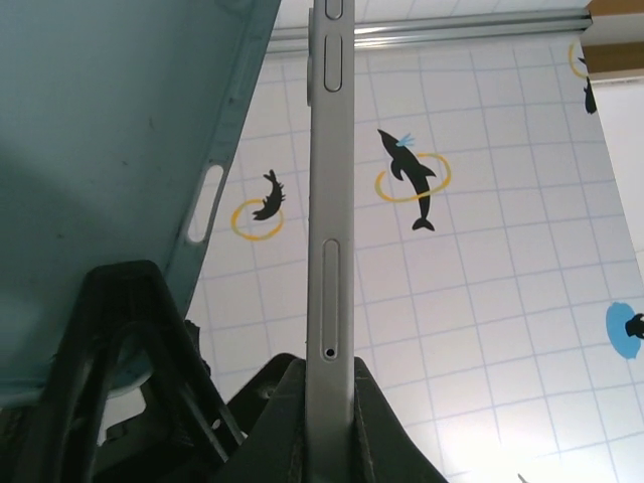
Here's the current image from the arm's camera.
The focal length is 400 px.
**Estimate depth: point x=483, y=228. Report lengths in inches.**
Estimated at 26.1 inches.

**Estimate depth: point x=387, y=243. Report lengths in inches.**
Estimated at 25.2 inches.

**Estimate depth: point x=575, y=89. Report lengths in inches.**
Estimated at 28.7 inches.

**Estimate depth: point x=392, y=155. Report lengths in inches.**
Estimated at 26.1 inches.

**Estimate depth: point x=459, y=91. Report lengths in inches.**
Estimated at 27.4 inches.

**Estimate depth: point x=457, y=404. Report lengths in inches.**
Estimated at 24.2 inches.

